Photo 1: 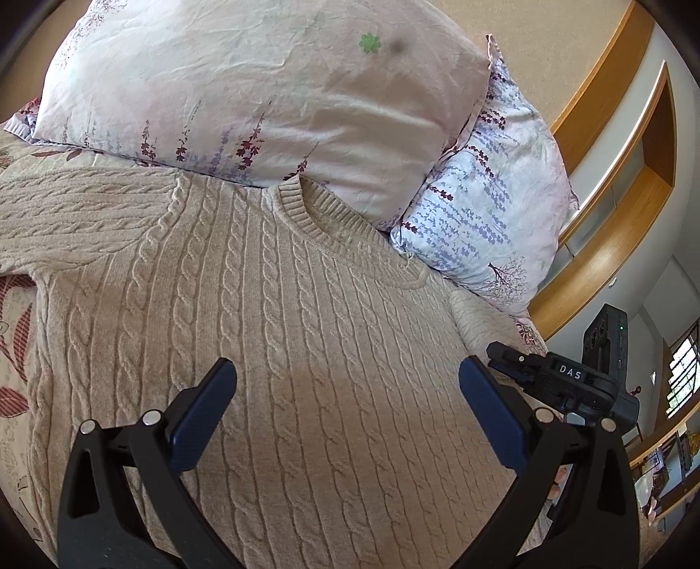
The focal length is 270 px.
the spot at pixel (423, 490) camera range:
12.5 cm
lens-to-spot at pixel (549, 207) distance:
38.9 cm
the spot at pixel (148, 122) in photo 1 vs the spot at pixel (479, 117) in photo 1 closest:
the spot at pixel (148, 122) in photo 1
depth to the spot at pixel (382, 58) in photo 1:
18.5 cm
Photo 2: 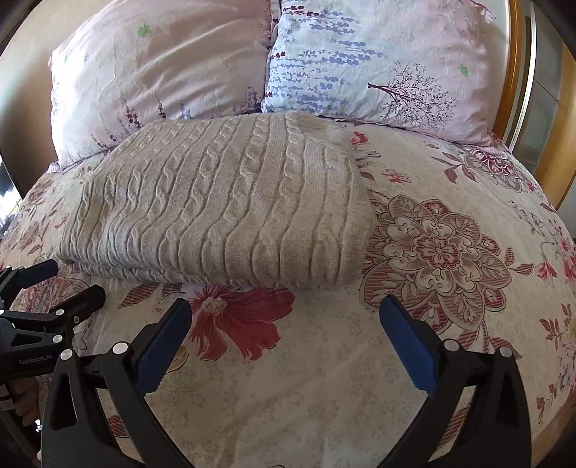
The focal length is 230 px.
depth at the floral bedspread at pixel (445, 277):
12.6 cm
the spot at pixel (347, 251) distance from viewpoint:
8.9 cm
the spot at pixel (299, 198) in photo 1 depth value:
25.8 cm
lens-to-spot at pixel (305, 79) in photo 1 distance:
17.4 cm
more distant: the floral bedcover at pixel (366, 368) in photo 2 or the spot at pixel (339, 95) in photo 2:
the spot at pixel (339, 95) in photo 2
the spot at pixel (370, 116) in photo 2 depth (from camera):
27.8 cm
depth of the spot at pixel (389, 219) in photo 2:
16.6 cm
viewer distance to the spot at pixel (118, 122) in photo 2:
26.7 cm
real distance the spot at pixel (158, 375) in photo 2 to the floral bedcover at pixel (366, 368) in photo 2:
9.4 cm
